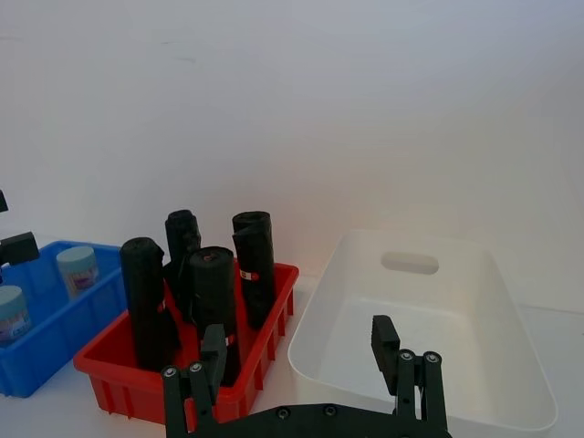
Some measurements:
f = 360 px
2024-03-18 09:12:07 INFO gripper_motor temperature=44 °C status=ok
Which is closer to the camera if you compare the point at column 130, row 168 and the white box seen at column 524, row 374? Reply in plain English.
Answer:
The white box seen at column 524, row 374 is closer to the camera.
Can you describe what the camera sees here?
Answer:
Three open plastic bins, one blue, one red and one white, sit on a pale surface in front of a plain white wall. The blue bin has small containers with pale blue lids, the red one has several upright black rolls, and the white one looks empty. Dark gripper fingers show at the bottom of the view.
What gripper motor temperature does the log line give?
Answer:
44 °C
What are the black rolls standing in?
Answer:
The red bin
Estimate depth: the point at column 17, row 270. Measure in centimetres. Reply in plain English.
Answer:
Depth: 52.7 centimetres.
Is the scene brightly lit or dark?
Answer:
Fairly bright, with soft light
